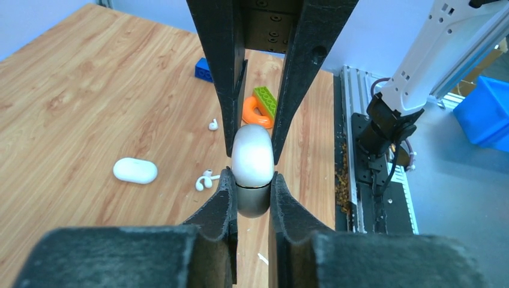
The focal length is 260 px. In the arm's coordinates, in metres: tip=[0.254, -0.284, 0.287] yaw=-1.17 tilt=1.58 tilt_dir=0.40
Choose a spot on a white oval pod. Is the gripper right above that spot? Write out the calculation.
White oval pod: at (251, 152)
Spot straight below the gripper: (222, 282)
Error right in the picture ≈ -0.007 m (as if seen from straight overhead; perspective puts the point's pixel right of the landing spot)
Error up in the picture ≈ -0.002 m
Picture right, in the arm's axes = (cos(yaw), sin(yaw)) = (cos(-1.17), sin(-1.17)) = (0.390, -0.921)
Picture up, in the arm's axes = (-sin(yaw), cos(yaw)) = (0.921, 0.390)
Move = error right * picture right + error up * picture up = -0.007 * (0.390, -0.921) + (-0.002) * (0.921, 0.390) = (-0.005, 0.006) m
Goal = tip + move = (0.254, -0.284) + (-0.005, 0.006) = (0.249, -0.278) m
Distance to move = sqrt((-0.005)^2 + 0.006^2) = 0.008 m
Lined up (within 0.02 m)? 0.008 < 0.02, so yes
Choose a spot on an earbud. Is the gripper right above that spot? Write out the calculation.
Earbud: at (212, 126)
Spot straight below the gripper: (222, 282)
Error right in the picture ≈ -0.046 m
Error up in the picture ≈ 0.279 m
Picture right, in the arm's axes = (cos(yaw), sin(yaw)) = (cos(-1.17), sin(-1.17)) = (0.390, -0.921)
Picture up, in the arm's axes = (-sin(yaw), cos(yaw)) = (0.921, 0.390)
Move = error right * picture right + error up * picture up = -0.046 * (0.390, -0.921) + 0.279 * (0.921, 0.390) = (0.239, 0.151) m
Goal = tip + move = (0.254, -0.284) + (0.239, 0.151) = (0.493, -0.133) m
Distance to move = sqrt(0.239^2 + 0.151^2) = 0.283 m
Lined up (within 0.02 m)? 0.283 >= 0.02, so no
